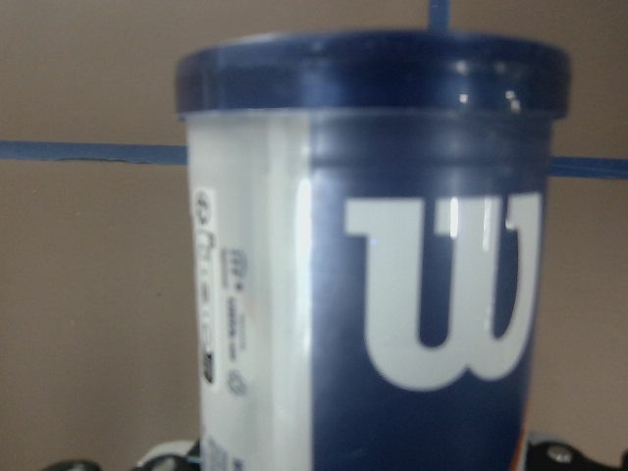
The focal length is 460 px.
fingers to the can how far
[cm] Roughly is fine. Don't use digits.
Ten centimetres.
